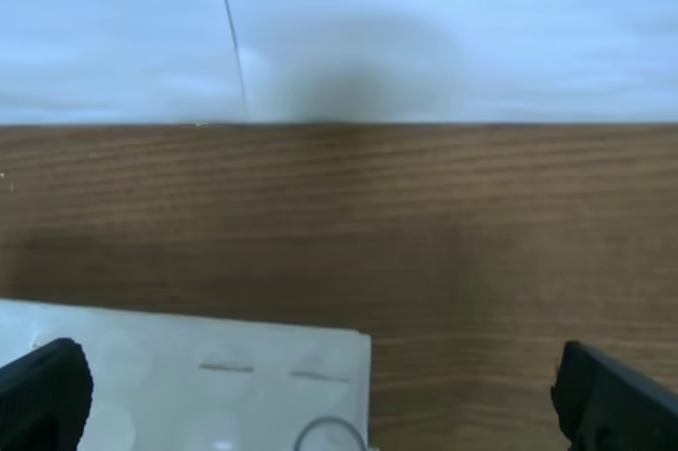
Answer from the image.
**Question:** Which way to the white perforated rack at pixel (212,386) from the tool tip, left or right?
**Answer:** Left

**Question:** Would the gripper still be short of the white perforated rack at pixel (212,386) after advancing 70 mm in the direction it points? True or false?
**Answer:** False

